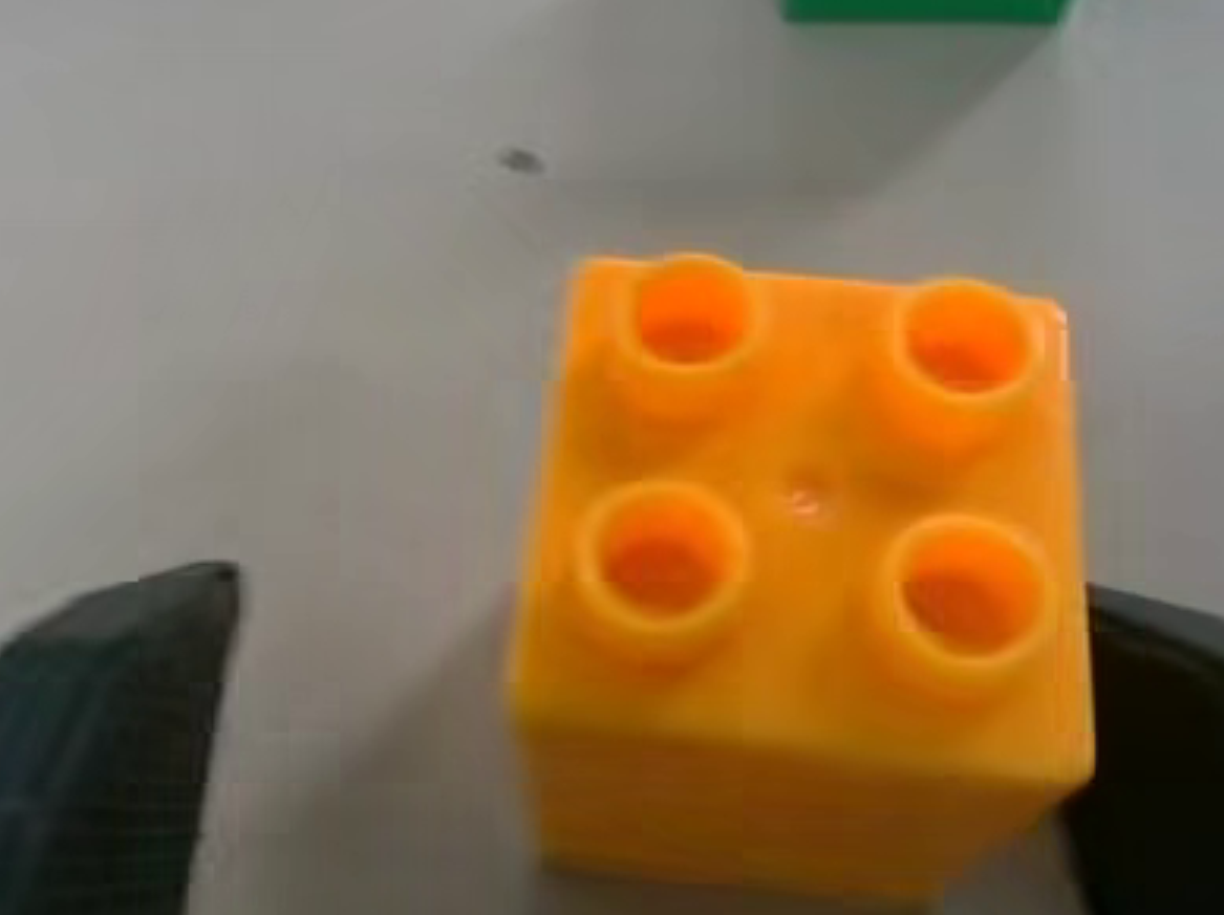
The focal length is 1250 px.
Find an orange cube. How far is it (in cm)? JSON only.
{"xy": [797, 671], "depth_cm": 7.3}
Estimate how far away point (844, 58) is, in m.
0.14
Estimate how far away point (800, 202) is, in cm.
12.6
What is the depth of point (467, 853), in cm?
9.7
